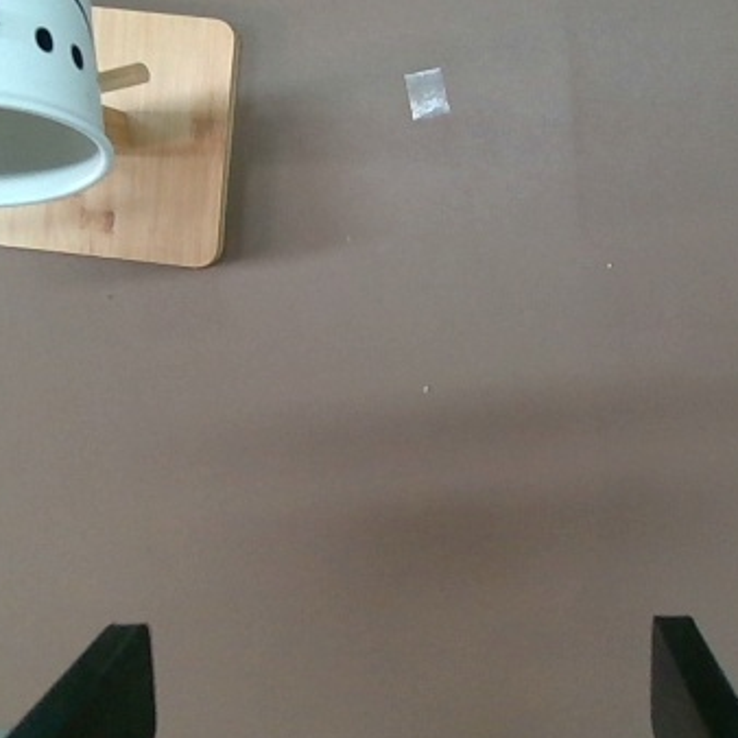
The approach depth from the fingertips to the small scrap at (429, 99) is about 39.5 centimeters.
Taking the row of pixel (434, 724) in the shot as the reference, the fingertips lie above it.
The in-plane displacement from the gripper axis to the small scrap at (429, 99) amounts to 1.1 centimeters left and 17.0 centimeters up.
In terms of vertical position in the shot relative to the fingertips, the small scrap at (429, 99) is further up.
